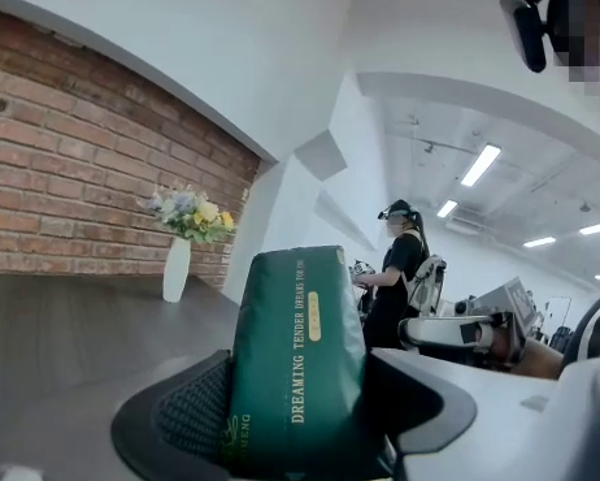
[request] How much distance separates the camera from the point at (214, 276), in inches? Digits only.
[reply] 36.5
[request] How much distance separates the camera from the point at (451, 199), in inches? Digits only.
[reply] 131.5
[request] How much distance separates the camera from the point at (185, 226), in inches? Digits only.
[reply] 20.2
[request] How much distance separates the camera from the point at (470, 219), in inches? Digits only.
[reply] 135.1
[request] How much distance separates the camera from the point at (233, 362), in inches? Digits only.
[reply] 3.6
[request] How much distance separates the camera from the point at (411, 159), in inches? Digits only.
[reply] 112.1
